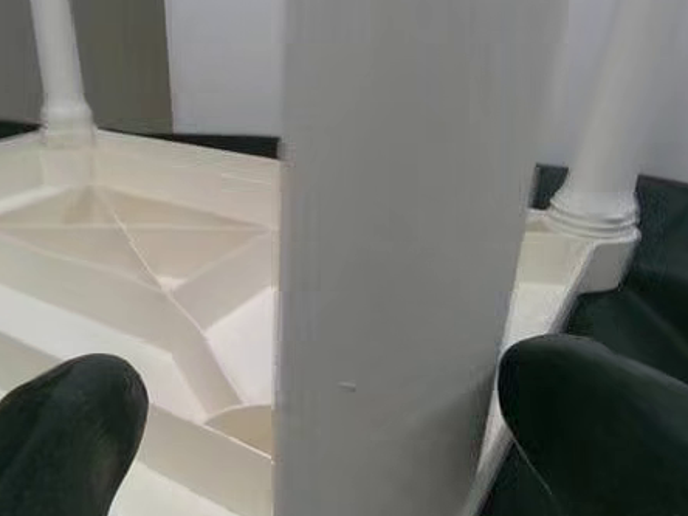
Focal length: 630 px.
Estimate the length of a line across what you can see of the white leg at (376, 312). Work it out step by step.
True size ≈ 3.3 cm
Endpoints: (280, 306), (504, 322)
Size in the image = √((504 - 280)² + (322 - 306)²) = 225 px
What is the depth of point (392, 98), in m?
0.07
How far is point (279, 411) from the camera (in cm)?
9.8
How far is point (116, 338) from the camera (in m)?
0.30
